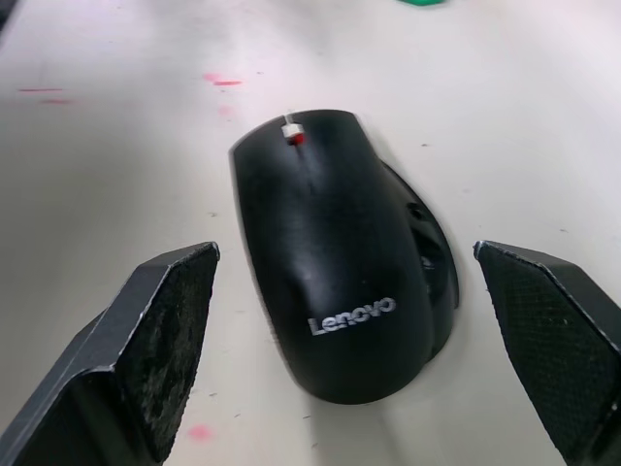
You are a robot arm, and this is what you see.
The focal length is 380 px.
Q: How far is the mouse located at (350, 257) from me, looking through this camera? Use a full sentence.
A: In camera coordinates, the mouse located at (350, 257) has a depth of 12.3 cm.
